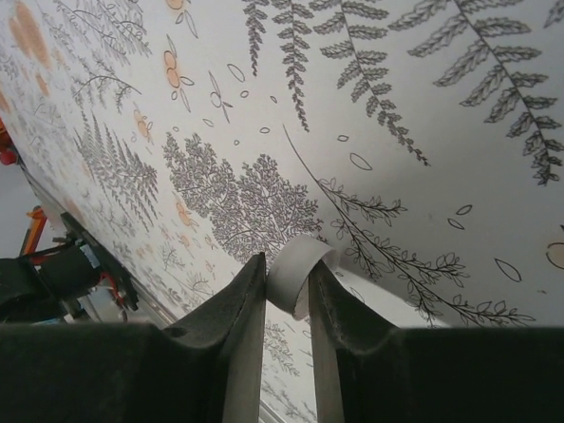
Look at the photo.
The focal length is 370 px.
[INFO] the fern-print counter at <433, 132> camera range: 9.5cm
[INFO] nearest pick (point <512, 128>, point <120, 41>): point <512, 128>
[INFO] range to point <232, 26>: 13.0cm
